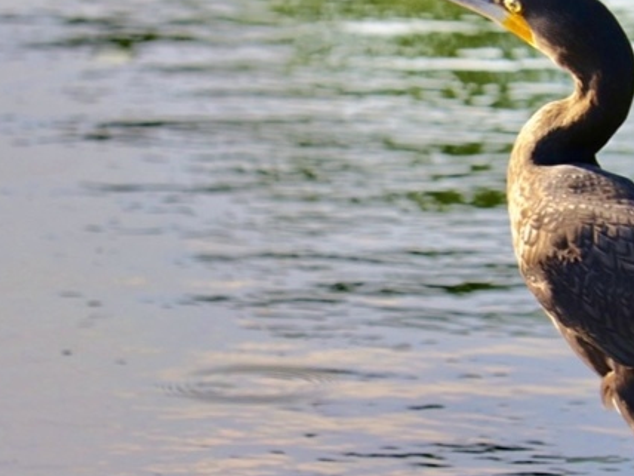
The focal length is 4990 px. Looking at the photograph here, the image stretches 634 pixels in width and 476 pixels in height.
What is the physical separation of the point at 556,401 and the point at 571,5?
4183 millimetres

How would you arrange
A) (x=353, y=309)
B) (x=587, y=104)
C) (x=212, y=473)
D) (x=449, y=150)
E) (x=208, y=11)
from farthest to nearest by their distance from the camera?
(x=208, y=11) > (x=449, y=150) > (x=353, y=309) > (x=212, y=473) > (x=587, y=104)

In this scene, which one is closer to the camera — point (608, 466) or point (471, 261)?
point (608, 466)

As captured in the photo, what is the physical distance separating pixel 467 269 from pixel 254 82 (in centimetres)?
458

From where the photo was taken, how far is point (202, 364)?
54.3ft

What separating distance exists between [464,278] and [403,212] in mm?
1323

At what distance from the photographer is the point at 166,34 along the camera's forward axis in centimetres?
2438

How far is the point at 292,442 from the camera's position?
50.0 feet

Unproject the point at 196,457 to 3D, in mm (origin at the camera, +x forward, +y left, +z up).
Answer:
(15075, 364, -662)

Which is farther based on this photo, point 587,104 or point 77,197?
point 77,197

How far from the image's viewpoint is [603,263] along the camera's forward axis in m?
11.0

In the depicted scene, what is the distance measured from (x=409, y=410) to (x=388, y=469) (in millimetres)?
959

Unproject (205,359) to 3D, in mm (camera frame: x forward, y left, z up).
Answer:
(16615, 372, -404)

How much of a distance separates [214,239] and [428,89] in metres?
3.92

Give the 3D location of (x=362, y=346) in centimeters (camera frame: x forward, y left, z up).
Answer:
(1680, -15, -36)

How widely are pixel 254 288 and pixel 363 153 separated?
3.00m

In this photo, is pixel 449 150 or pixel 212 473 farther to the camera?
pixel 449 150

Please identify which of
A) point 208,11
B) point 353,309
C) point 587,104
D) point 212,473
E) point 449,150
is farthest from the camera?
point 208,11

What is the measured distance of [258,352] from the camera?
54.9ft

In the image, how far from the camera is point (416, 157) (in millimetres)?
20701

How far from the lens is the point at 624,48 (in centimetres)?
1176

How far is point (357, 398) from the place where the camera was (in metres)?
15.9

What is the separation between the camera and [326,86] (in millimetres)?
22849
